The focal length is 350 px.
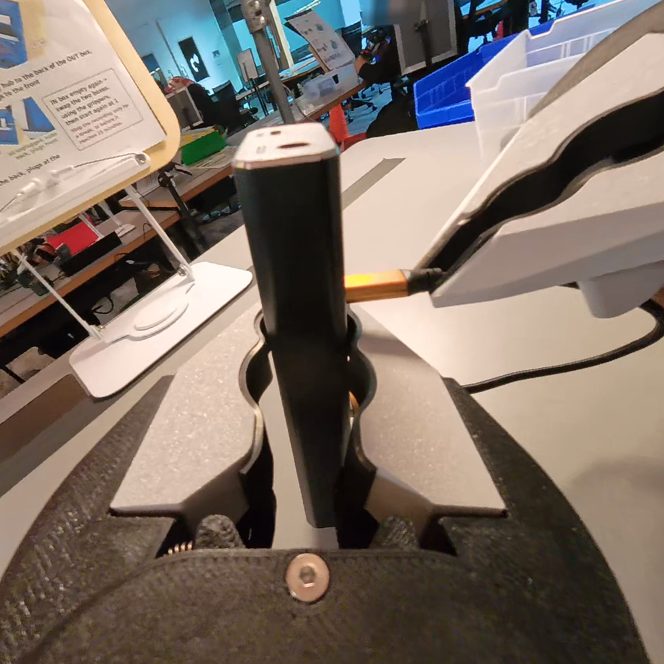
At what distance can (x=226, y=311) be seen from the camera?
401mm

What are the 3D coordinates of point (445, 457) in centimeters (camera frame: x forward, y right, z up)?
(7.3, 2.3, -2.6)

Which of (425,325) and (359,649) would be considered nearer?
(359,649)

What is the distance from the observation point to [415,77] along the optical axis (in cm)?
183.0

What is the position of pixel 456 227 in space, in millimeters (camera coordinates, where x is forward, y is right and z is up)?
(114, 38, 32)

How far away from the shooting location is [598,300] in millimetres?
121

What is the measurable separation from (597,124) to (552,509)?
0.11m

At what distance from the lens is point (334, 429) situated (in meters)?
0.13

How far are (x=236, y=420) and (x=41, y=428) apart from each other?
15.42 inches

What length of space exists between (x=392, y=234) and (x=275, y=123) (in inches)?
82.51

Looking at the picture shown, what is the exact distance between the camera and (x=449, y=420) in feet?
0.27

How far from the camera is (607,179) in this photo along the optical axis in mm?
96

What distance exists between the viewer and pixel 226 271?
476 mm

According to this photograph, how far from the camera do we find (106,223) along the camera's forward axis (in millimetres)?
1707

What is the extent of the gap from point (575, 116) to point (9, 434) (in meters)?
0.51

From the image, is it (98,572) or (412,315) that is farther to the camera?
(412,315)

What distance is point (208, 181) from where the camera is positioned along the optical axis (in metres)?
1.63

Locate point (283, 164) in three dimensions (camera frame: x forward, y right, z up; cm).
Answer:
(7.4, -1.1, 3.5)

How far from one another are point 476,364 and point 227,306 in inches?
11.08

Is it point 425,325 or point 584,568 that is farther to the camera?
point 425,325

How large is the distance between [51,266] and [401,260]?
5.526 feet
